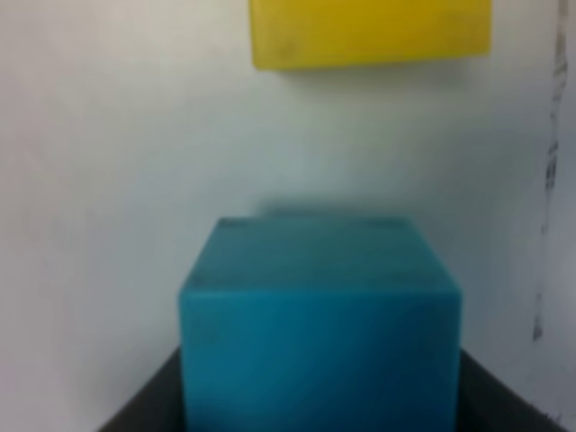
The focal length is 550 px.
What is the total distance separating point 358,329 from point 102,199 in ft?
0.243

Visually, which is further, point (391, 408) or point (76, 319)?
point (76, 319)

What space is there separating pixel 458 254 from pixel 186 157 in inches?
2.79

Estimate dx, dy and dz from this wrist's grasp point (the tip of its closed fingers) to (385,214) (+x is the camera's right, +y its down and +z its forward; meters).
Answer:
(0.021, -0.030, 0.015)

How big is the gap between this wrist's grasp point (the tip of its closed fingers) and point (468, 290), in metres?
0.049

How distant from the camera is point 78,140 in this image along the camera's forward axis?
0.130 m

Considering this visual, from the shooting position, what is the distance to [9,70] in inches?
4.90

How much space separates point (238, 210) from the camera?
13.3cm

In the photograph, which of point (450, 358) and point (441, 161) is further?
point (441, 161)

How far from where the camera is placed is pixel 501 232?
136 mm

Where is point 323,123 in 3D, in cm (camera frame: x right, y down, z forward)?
(0.8, -2.2, 12.9)

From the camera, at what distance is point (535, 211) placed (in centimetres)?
13.6

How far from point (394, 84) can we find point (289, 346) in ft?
0.224

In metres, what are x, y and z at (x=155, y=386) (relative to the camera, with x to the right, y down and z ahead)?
(-0.026, 0.032, 0.106)

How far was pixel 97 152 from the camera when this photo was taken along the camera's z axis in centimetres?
13.1

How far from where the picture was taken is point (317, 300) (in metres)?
0.089

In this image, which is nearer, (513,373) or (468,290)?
(513,373)

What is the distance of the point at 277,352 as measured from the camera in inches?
3.57

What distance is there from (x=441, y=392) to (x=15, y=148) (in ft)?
0.350

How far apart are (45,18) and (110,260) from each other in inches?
2.26

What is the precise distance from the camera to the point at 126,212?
5.25 inches

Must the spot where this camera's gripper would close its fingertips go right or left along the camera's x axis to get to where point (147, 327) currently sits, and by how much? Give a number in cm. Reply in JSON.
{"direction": "left", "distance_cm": 3.9}

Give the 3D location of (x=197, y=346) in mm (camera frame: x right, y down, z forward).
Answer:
(-15, 21, 91)

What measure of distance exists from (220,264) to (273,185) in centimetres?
3.7
